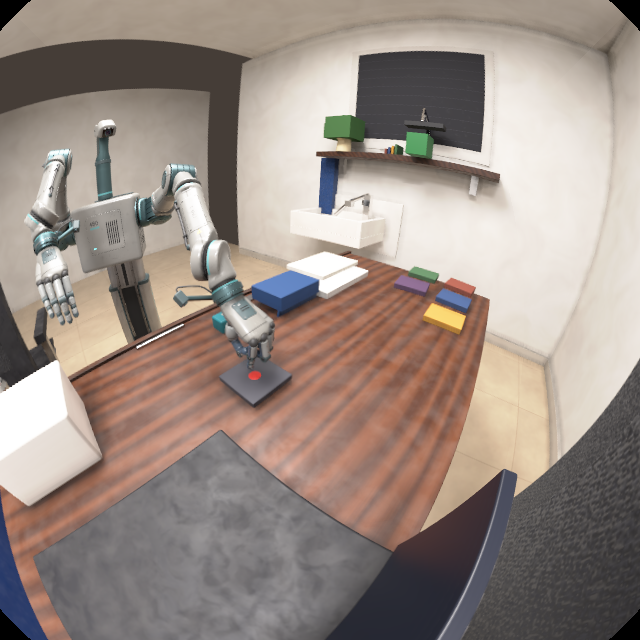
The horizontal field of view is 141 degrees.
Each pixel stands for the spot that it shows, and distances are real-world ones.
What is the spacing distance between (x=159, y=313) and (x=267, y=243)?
5.732ft

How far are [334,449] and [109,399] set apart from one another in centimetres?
48.7

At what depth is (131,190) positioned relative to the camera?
3.08m

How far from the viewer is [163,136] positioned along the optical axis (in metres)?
3.05

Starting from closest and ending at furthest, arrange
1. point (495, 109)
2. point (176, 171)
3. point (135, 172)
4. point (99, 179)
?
point (176, 171)
point (99, 179)
point (495, 109)
point (135, 172)

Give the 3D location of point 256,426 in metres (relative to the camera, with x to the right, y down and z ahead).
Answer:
(-0.113, 0.190, 0.429)

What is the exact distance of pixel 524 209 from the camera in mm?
1472

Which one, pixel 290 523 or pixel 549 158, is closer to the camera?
pixel 290 523

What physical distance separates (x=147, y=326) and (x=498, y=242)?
2.49 m

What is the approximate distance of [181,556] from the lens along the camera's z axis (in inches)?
7.96

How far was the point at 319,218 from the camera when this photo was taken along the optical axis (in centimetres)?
212.4

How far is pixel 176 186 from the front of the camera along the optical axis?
49.2cm

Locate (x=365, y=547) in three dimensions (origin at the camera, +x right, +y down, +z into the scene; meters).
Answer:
(0.059, 0.297, 0.244)

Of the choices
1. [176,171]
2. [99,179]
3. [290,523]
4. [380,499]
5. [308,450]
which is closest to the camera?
[290,523]

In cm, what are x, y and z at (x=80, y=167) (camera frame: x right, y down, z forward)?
(-354.3, -225.6, 218.0)

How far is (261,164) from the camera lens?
2.87m

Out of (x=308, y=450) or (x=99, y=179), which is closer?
(x=308, y=450)

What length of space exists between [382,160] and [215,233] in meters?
2.04

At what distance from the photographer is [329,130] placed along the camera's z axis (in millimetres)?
1846

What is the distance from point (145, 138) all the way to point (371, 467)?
16.338 feet

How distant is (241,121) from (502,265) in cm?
359.6

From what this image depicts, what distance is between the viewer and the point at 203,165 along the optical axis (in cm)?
394.2

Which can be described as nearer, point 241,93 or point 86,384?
point 86,384
